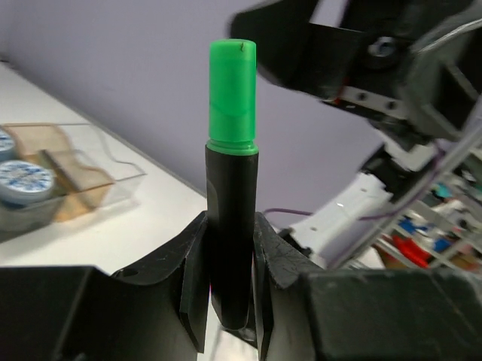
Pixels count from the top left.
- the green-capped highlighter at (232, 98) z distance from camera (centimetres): 9
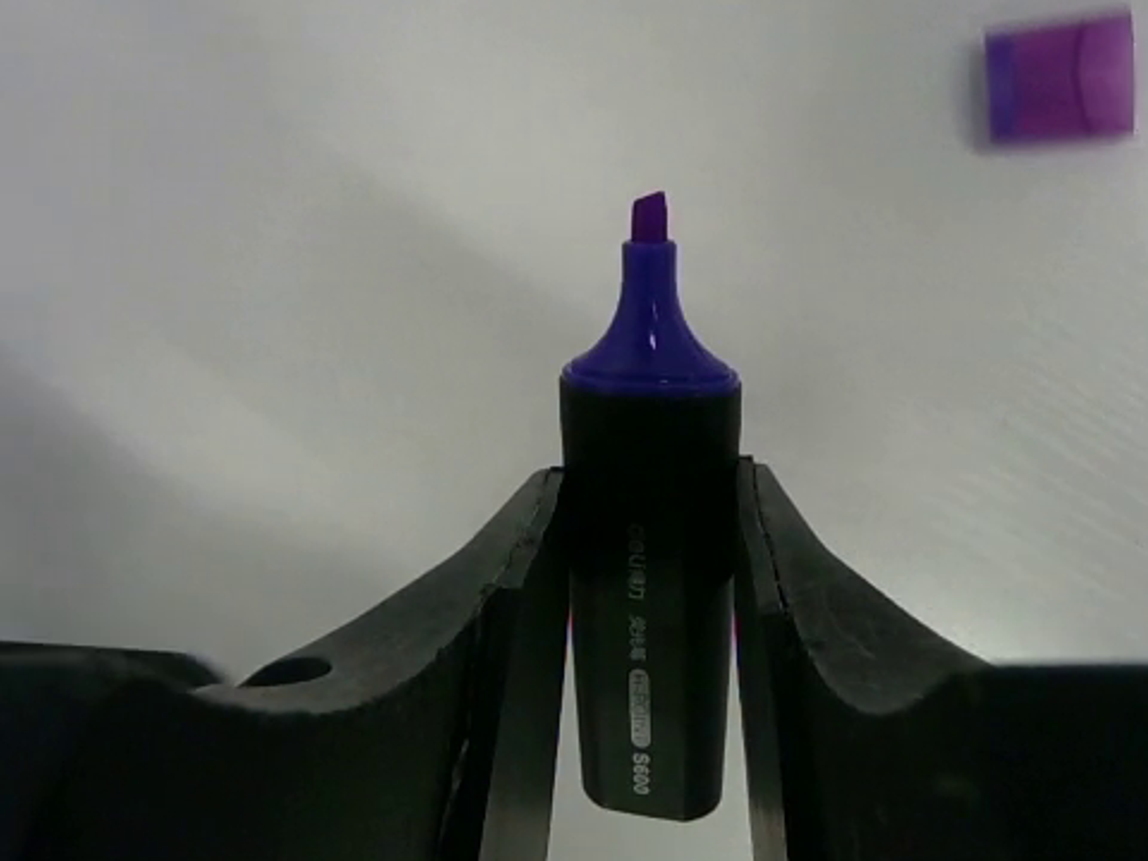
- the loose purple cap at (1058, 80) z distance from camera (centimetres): 20
